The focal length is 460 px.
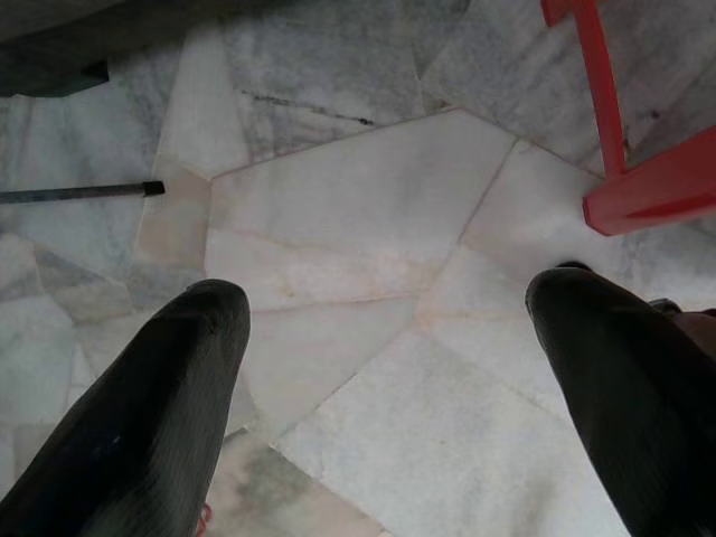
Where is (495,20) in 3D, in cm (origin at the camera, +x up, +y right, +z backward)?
(32.4, 17.3, -59.4)

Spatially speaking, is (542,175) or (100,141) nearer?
(542,175)

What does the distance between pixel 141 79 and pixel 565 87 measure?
0.661 metres

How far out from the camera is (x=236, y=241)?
2.404 feet

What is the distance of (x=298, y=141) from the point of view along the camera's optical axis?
0.685 meters

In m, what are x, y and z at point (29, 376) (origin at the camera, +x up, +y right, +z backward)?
(-0.220, -0.671, -0.904)

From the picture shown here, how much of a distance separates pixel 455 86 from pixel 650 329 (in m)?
0.609

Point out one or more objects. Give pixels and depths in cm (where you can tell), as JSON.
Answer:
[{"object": "thin dark rod", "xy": [69, 192], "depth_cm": 69.0}, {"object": "stool", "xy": [643, 190]}]

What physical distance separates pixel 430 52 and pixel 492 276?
12.62 inches

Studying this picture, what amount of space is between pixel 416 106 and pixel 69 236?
2.215 feet

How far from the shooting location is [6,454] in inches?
37.23

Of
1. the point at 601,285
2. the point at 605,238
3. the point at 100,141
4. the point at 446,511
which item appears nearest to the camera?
the point at 601,285

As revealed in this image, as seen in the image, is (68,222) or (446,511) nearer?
(446,511)

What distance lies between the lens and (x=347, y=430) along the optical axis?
71.3 cm

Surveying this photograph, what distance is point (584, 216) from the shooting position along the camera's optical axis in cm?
59.2

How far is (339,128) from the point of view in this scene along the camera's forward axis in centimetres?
66.5

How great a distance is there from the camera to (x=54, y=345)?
2.881 feet

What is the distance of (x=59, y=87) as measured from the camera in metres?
0.761
